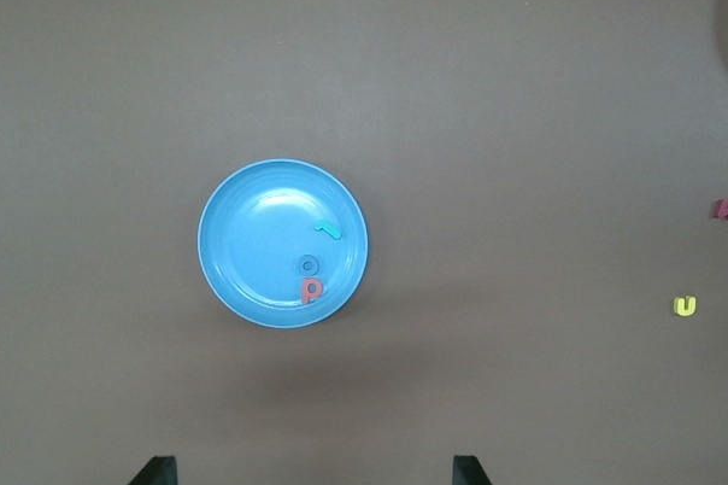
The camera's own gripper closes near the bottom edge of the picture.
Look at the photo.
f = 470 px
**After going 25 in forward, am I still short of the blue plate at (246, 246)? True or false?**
false

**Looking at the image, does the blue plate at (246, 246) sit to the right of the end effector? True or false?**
false

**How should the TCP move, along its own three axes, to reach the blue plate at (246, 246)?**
left by 4.3 in, up by 3.0 in and forward by 16.0 in

